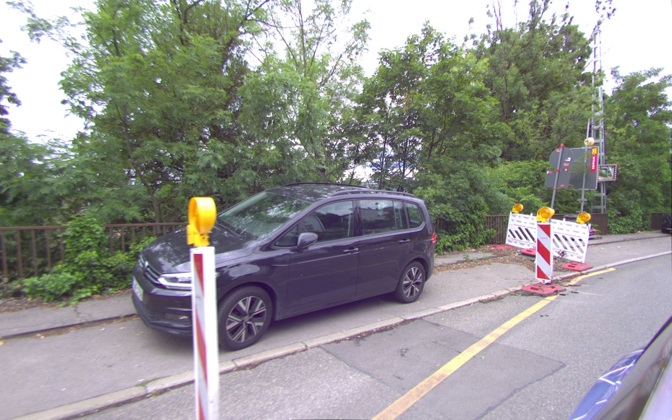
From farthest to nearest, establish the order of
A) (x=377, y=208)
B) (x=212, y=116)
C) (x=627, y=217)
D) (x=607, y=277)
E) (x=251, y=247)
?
(x=627, y=217) > (x=607, y=277) > (x=377, y=208) > (x=212, y=116) > (x=251, y=247)

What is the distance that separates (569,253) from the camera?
9.09 metres

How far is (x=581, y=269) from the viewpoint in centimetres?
815

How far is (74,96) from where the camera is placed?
17.4ft

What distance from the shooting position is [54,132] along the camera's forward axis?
19.0ft

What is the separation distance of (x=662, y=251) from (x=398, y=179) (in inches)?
364

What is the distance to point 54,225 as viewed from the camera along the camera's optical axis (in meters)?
4.68

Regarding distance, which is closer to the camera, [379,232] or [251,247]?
[251,247]

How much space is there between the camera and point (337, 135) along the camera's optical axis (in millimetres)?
11155

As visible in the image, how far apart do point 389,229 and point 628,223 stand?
16.9 metres

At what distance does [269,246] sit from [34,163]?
13.8 feet

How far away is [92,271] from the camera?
475cm

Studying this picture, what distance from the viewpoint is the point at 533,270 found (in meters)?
8.13

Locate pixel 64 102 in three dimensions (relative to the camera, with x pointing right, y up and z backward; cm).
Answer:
(-399, 150, -520)

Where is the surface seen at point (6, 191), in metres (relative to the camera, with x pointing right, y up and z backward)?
(-4.67, 0.20, -4.99)

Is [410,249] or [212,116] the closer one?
[410,249]

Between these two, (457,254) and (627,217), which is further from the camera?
(627,217)

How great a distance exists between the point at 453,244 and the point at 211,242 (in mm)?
7383

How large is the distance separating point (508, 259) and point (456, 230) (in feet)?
5.50

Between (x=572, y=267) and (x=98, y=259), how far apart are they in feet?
31.6

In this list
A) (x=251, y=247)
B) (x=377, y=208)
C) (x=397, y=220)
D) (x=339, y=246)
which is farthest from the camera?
(x=377, y=208)

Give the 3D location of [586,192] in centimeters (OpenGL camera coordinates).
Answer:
(1162, 58, -1581)

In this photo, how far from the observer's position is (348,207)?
4700 mm
